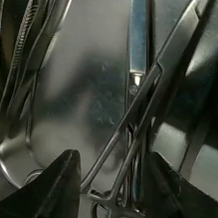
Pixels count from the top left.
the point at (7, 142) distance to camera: 23.9 centimeters
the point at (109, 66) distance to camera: 17.7 centimeters
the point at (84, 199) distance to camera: 20.9 centimeters
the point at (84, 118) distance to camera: 19.5 centimeters
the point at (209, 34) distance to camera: 14.5 centimeters
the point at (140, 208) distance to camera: 18.4 centimeters
